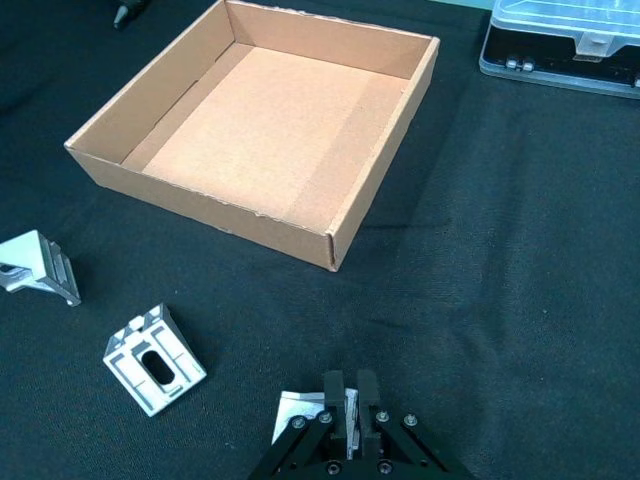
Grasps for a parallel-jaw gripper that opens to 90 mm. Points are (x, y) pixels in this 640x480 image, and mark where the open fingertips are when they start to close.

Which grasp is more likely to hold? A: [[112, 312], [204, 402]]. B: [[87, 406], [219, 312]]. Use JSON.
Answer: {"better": "B", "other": "slips"}

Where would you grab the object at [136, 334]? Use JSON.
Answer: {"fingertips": [[106, 387], [200, 323]]}

